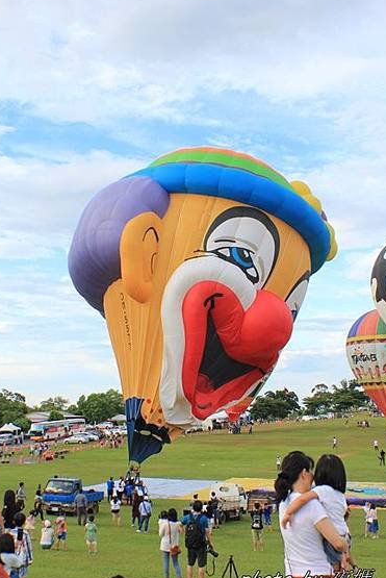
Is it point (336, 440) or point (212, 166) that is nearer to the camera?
point (212, 166)

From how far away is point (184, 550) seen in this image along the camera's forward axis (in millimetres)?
13278

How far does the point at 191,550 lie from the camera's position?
991 centimetres

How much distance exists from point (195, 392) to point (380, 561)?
718 centimetres

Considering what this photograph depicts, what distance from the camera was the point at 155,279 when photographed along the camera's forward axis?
18.7 meters

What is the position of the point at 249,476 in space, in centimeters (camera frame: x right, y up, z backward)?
(189, -629, -2658)

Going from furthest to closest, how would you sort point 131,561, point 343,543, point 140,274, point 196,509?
point 140,274
point 131,561
point 196,509
point 343,543

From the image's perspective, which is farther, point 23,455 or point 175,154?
point 23,455

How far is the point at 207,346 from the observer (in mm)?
18581

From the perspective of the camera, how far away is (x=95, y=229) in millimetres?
19124

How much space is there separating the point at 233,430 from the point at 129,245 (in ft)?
127

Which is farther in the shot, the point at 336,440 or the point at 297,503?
the point at 336,440

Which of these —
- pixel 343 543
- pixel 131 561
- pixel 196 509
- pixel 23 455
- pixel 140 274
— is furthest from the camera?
pixel 23 455

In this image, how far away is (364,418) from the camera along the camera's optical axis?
73199mm

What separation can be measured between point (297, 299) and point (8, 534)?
52.0ft

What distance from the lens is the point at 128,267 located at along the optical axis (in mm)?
18271

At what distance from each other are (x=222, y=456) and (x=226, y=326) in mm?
17797

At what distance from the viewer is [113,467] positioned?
3128cm

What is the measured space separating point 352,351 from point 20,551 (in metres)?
35.8

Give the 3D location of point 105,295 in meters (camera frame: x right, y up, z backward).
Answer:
(-2.26, -0.16, -20.52)

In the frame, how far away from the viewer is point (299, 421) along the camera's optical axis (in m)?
73.3

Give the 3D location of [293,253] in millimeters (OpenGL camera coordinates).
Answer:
(2519, 883, -19807)

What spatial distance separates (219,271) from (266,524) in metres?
5.68
